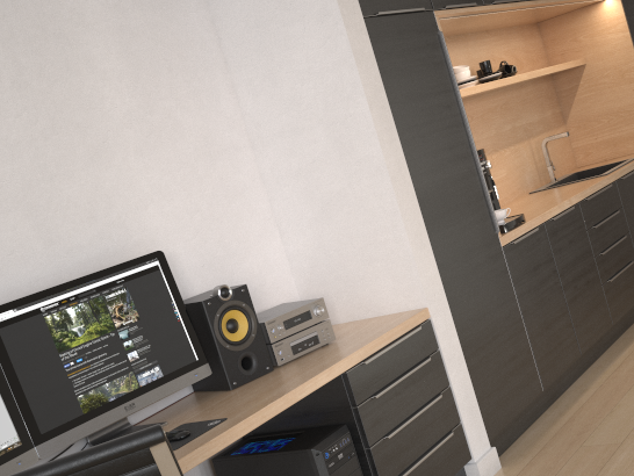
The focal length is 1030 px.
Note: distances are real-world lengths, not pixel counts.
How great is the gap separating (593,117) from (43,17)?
4.34 metres

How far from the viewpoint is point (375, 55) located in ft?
13.3

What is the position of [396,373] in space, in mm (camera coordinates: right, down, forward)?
(291, 494, 3741)

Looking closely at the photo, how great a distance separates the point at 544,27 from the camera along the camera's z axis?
693 cm

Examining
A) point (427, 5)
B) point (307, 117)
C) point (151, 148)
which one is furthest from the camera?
point (427, 5)

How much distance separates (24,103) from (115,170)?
0.40m

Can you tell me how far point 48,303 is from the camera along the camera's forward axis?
3190 millimetres

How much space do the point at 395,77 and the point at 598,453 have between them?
1.70 m

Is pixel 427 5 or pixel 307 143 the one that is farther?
pixel 427 5

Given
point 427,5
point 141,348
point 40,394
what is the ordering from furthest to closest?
1. point 427,5
2. point 141,348
3. point 40,394

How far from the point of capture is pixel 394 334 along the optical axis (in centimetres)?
378

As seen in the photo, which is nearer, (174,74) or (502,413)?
(174,74)

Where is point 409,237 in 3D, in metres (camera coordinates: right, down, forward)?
(0.36, 0.00, 3.98)

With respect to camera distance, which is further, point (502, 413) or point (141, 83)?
point (502, 413)

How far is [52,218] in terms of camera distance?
3.42m

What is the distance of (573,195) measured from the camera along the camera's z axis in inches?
212

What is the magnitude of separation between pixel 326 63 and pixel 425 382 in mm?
1284

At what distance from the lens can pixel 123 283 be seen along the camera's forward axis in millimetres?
3406

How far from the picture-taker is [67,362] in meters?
3.18

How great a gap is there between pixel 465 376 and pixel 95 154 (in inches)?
65.9

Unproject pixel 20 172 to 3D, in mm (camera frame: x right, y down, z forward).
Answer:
(-944, -208, 3356)

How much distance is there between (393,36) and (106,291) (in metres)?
1.63

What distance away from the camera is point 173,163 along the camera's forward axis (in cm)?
391
